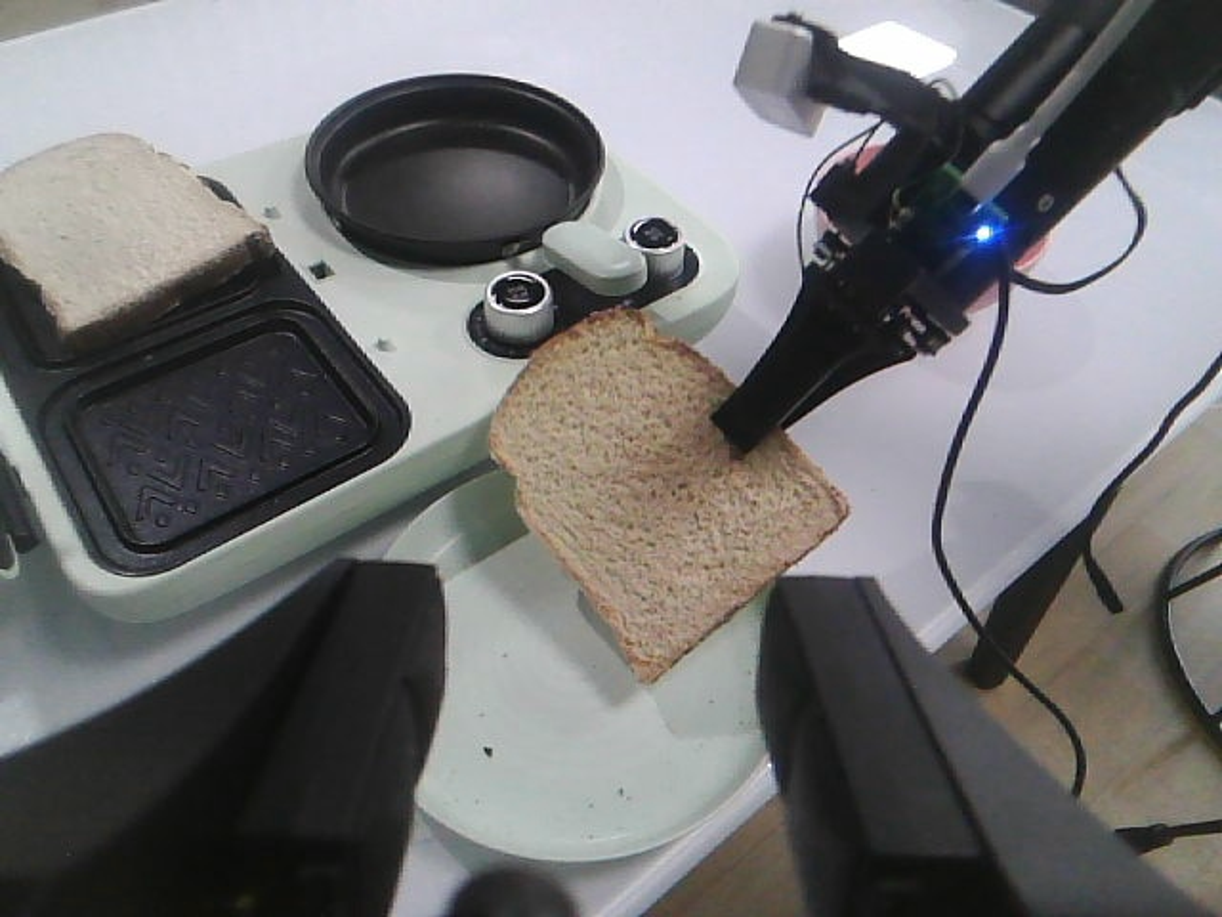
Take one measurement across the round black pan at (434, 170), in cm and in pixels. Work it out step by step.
Actual span ≈ 16.2 cm
Opposite edges: (306, 169), (602, 169)
Span in pixels = 602 − 306 = 296 px
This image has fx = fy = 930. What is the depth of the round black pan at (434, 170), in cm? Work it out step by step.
Distance from the camera = focal length × actual span / span in pixels = 930 × 16.2 / 296 = 50.9 cm
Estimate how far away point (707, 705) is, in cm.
39.3
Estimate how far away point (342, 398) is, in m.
0.432
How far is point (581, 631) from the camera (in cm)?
41.3
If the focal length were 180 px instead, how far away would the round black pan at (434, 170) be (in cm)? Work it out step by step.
Distance from the camera = focal length × actual span / span in pixels = 180 × 16.2 / 296 = 9.9 cm
